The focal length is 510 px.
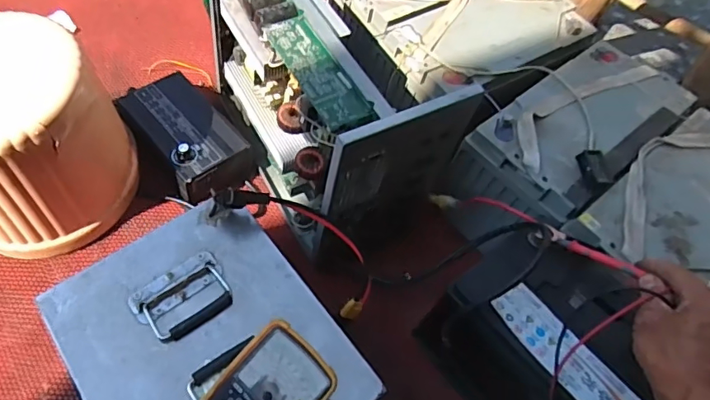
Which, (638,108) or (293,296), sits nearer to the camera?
(293,296)

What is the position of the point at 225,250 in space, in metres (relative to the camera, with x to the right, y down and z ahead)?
(-0.161, 0.061, 0.608)

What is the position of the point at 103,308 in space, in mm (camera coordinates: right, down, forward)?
(-286, 124, 545)

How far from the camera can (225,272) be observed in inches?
23.35

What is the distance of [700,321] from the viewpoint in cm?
47.9

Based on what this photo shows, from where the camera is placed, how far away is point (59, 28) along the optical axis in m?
0.65

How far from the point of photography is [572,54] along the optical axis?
2.746ft

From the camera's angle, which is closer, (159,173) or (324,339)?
(324,339)

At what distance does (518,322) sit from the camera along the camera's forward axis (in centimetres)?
59.8

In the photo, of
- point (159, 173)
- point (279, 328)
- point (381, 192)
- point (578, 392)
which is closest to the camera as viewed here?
point (279, 328)

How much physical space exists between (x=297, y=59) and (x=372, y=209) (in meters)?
0.24

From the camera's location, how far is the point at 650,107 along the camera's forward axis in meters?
0.79

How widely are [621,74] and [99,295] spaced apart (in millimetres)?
791

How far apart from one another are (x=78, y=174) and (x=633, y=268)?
0.69 m

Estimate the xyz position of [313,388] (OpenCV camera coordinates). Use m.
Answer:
(-0.043, 0.184, 0.505)

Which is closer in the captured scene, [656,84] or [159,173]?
[656,84]

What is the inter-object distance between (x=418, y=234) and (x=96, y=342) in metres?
0.49

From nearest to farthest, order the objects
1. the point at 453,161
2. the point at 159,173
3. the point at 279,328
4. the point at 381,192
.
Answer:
the point at 279,328 < the point at 381,192 < the point at 453,161 < the point at 159,173

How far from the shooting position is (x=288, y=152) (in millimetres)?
736

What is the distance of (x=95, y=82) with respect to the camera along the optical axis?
646mm

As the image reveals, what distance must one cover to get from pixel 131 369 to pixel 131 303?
0.07 m

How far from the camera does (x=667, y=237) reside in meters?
0.67

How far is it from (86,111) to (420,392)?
1.981 feet
